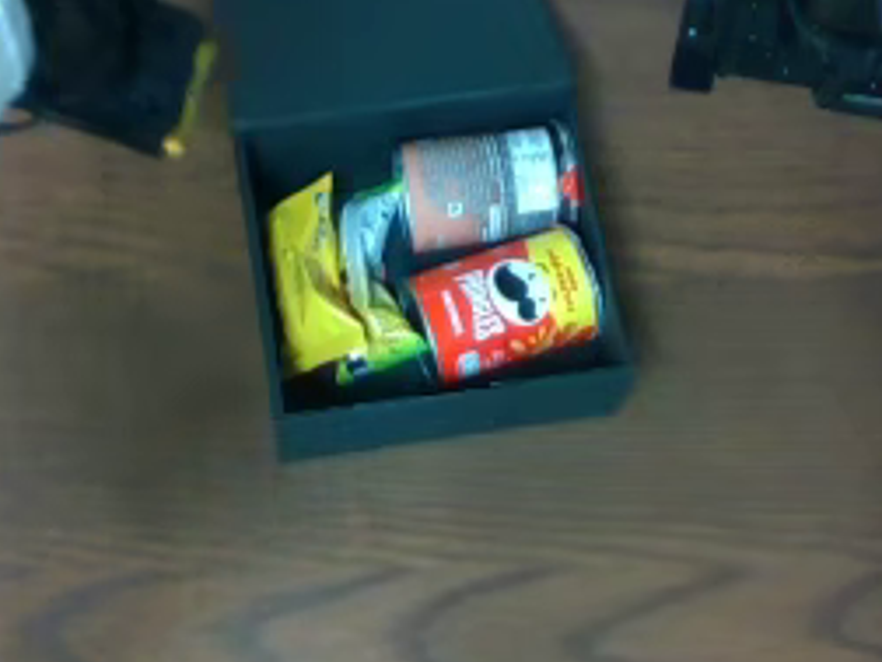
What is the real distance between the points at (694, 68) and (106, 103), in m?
0.282
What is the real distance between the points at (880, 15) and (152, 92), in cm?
31.9
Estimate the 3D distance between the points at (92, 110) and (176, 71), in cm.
4.3
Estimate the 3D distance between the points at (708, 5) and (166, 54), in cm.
26.2
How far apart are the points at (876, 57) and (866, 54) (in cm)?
1.0
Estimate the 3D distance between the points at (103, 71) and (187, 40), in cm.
4.3
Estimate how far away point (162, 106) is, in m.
0.729
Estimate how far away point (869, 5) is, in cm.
65.3
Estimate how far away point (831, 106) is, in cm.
75.8
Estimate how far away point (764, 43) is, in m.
0.747
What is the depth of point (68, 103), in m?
0.734
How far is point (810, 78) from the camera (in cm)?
74.3
